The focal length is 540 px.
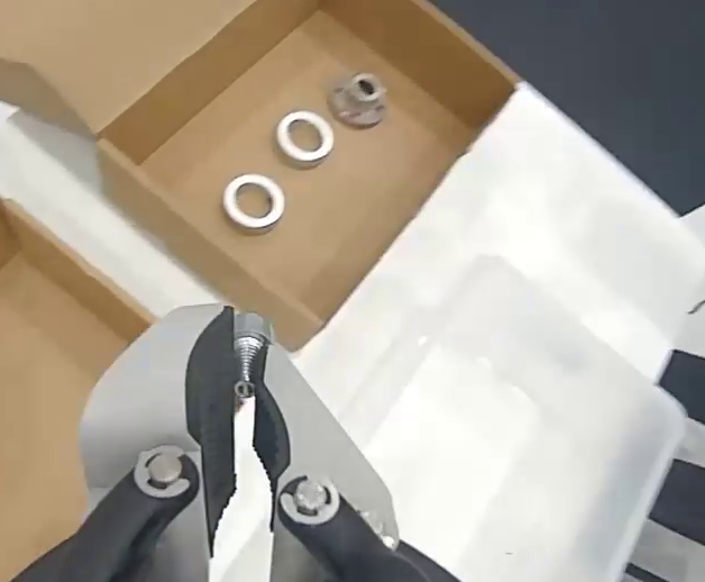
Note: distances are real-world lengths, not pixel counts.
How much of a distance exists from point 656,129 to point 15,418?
4.125 ft

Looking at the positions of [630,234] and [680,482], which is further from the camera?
[680,482]

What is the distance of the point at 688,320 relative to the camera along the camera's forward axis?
1.71m

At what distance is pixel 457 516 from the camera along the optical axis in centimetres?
43.8

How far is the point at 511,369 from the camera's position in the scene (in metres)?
0.51

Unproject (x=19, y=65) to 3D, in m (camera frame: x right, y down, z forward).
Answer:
(-0.230, -0.161, 0.353)

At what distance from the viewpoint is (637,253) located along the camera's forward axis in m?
0.62

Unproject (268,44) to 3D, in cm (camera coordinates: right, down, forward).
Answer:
(-8.0, -23.3, 52.9)

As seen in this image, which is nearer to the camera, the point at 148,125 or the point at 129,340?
the point at 129,340

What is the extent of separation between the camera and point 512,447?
18.88 inches

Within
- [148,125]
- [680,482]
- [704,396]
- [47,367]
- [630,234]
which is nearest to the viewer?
[47,367]

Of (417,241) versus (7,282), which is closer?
(7,282)

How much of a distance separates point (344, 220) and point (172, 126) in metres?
0.17

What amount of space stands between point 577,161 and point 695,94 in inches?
25.30

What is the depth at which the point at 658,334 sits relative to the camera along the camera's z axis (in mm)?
590

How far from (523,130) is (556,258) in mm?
144

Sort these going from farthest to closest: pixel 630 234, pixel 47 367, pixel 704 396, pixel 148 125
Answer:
pixel 704 396 > pixel 630 234 > pixel 148 125 > pixel 47 367

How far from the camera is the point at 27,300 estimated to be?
37.0 centimetres

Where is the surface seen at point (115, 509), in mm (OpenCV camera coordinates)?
(-36, 33, 74)

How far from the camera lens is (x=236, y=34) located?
1.537ft

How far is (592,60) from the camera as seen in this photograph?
116.4cm

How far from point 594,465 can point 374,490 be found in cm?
47.4

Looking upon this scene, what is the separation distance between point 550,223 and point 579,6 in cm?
71.5
